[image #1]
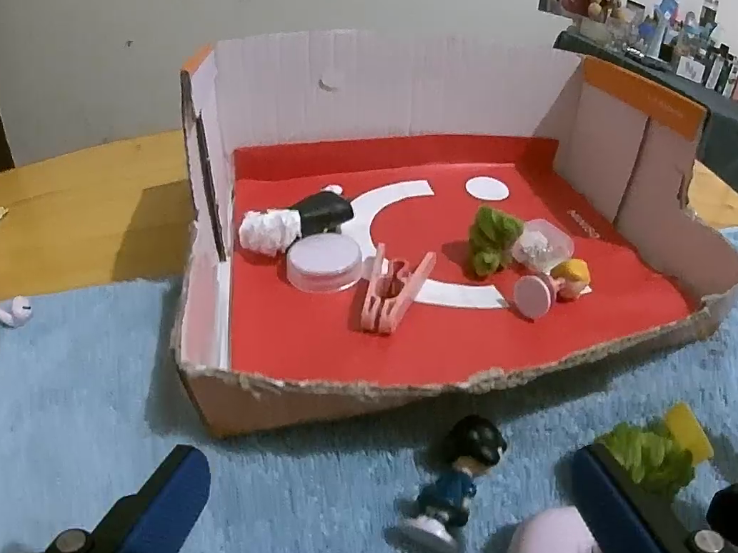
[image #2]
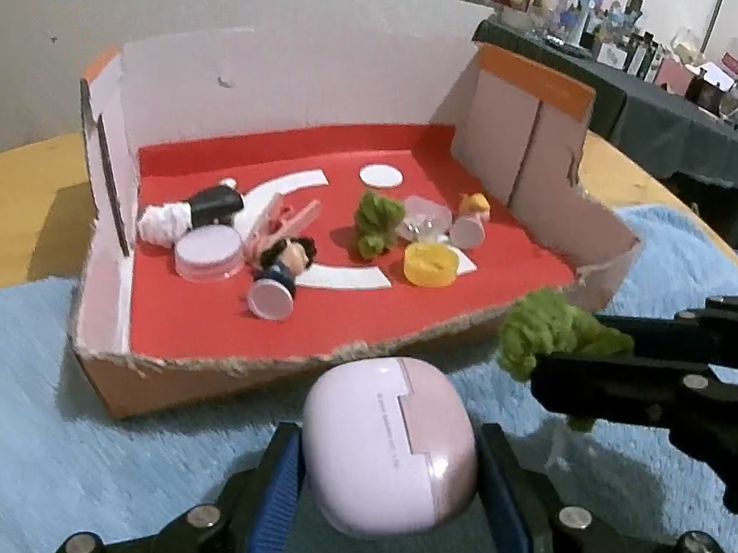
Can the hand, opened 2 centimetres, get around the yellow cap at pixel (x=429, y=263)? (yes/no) no
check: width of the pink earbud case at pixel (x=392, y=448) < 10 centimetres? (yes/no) yes
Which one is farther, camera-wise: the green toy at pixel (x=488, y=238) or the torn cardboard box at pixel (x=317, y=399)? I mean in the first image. The green toy, by depth.
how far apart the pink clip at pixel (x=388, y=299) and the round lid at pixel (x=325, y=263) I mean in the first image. About 4.4 centimetres apart.
